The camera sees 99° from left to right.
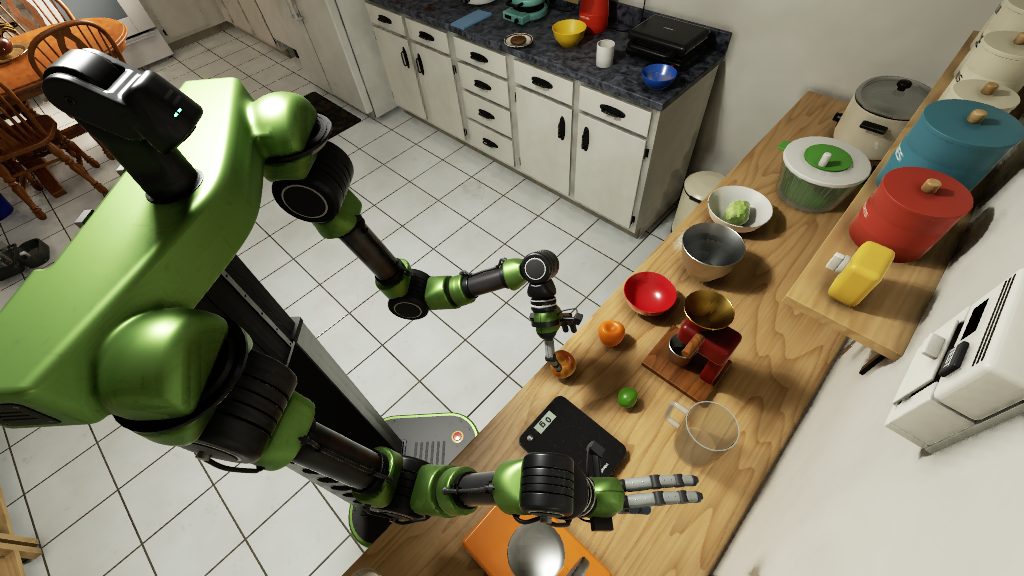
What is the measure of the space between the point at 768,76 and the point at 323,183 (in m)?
2.114

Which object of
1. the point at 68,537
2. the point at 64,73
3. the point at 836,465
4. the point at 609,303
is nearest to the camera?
the point at 64,73

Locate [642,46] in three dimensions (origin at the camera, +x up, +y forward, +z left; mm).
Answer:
(1130, 2070, -611)

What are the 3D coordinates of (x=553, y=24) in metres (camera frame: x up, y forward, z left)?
(1.429, 2.400, -0.225)

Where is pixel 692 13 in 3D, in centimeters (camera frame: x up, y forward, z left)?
(129.6, 208.9, -85.2)

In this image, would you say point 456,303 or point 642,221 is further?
point 642,221

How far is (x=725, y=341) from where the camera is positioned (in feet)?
3.341

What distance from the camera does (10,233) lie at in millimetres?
3090

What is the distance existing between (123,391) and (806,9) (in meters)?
2.401

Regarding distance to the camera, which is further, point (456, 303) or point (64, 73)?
point (456, 303)

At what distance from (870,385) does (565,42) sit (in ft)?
6.579

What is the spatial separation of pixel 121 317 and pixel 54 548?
229.4 cm

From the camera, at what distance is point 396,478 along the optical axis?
30.46 inches

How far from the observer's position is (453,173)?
123.37 inches

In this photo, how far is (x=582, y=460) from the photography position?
1058 mm

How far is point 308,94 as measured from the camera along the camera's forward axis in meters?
3.942

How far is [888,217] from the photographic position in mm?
790

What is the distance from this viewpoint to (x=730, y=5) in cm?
196.0

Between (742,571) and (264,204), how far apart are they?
3318mm

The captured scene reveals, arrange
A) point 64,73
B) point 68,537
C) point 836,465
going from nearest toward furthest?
point 64,73 → point 836,465 → point 68,537

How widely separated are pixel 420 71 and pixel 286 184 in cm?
255.4

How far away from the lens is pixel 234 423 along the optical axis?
514 mm

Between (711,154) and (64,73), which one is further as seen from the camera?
(711,154)
